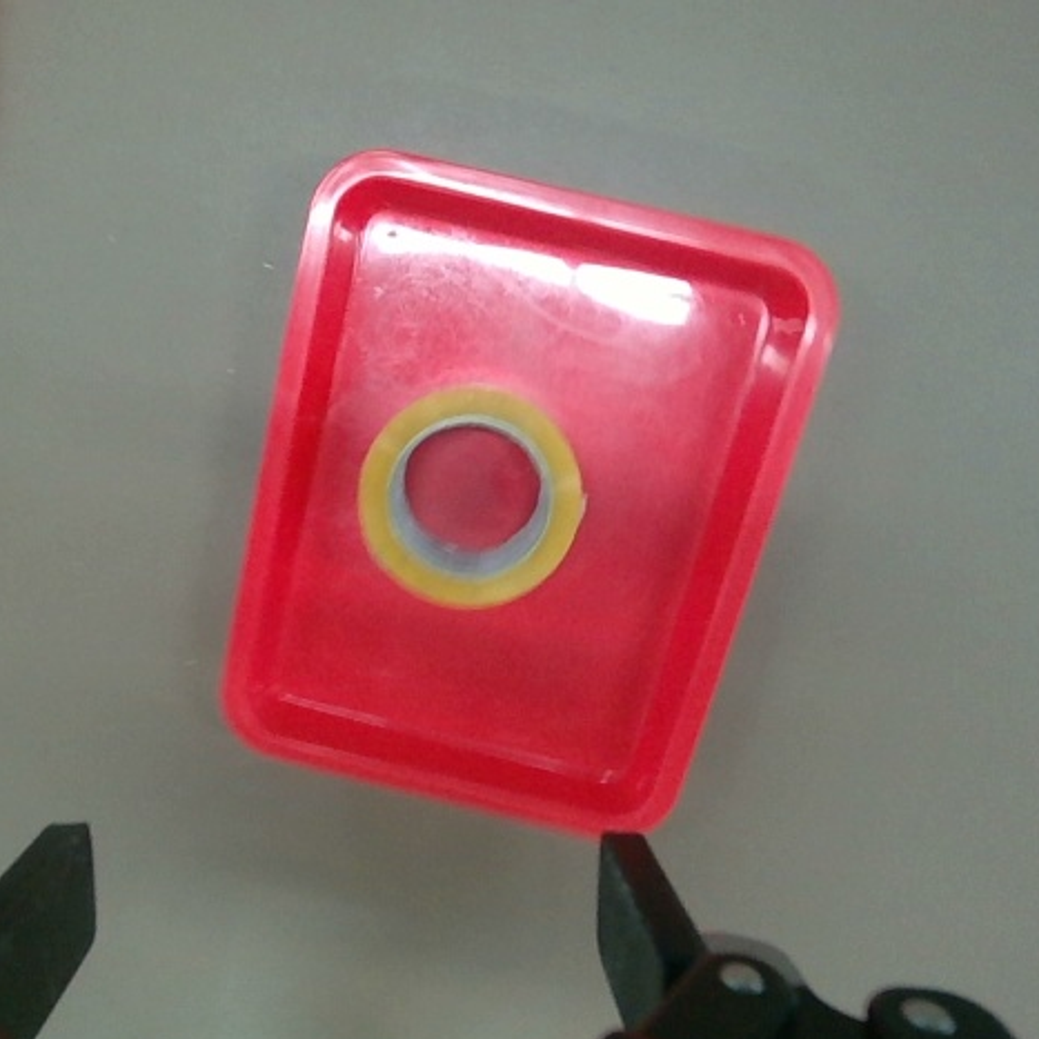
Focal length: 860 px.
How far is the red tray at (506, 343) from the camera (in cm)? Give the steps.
True size ≈ 32.9 cm
Opposite edges: (450, 798), (589, 195)
Apparent size = sqrt((589 - 450)^2 + (798 - 195)^2) = 619 px
Distance from the camera = focal length * true size / apparent size = 860 * 32.9 / 619 = 45.7 cm
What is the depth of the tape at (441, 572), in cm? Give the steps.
True size ≈ 11.8 cm
Opposite edges: (420, 596), (519, 399)
Apparent size = sqrt((519 - 420)^2 + (596 - 399)^2) = 220 px
Distance from the camera = focal length * true size / apparent size = 860 * 11.8 / 220 = 46.1 cm
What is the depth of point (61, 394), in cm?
49.1
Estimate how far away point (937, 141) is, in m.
0.417
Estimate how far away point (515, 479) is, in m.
0.475
